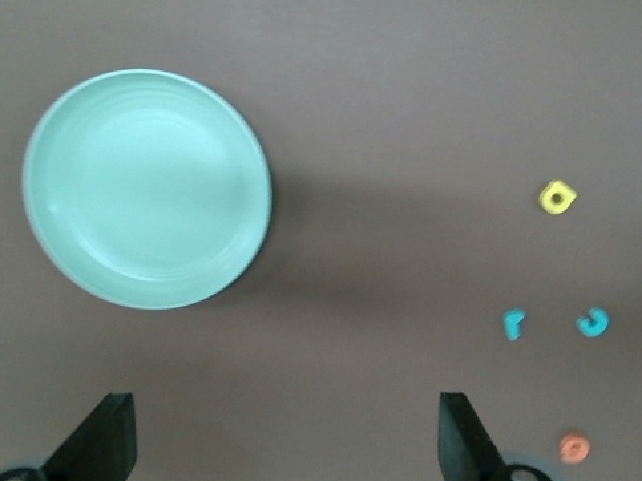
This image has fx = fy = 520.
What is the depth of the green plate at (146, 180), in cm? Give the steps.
Actual span ~ 19.8 cm
Edges: (23, 189), (270, 189)
Span in the image = 270 - 23 = 247 px
Depth = focal length * actual span / span in the image = 520 * 19.8 / 247 = 41.7 cm
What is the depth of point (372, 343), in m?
0.47
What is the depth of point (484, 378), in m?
0.48
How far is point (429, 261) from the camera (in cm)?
45.9
